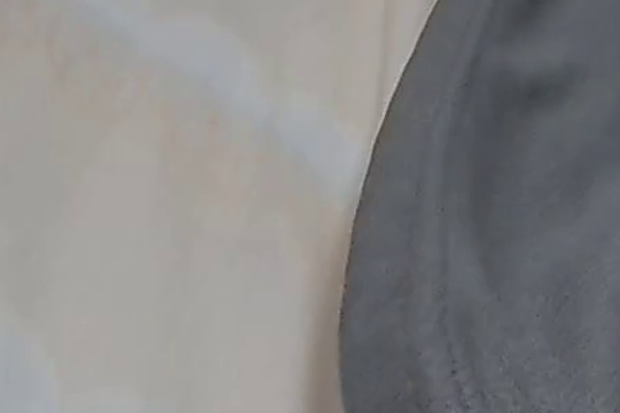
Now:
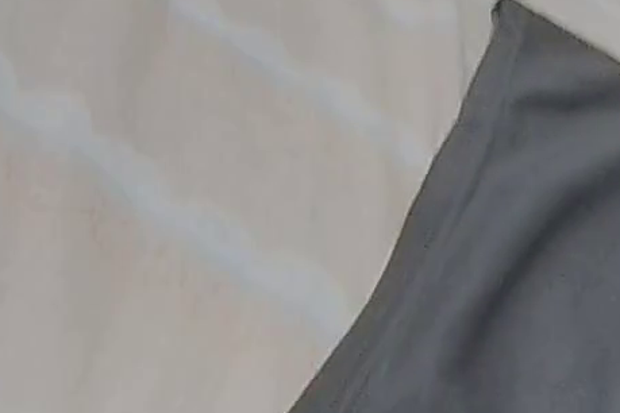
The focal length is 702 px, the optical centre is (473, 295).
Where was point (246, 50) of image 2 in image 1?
out of view
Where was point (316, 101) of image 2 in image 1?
out of view
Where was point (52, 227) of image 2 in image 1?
out of view
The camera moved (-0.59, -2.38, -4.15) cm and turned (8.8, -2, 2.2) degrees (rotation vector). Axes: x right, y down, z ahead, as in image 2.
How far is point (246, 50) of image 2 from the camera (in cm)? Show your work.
Same point in image 1: out of view, so can't triangulate
Depth: about 22.6 cm
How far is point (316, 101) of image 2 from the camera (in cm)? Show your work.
Same point in image 1: out of view, so can't triangulate
Depth: about 23.0 cm
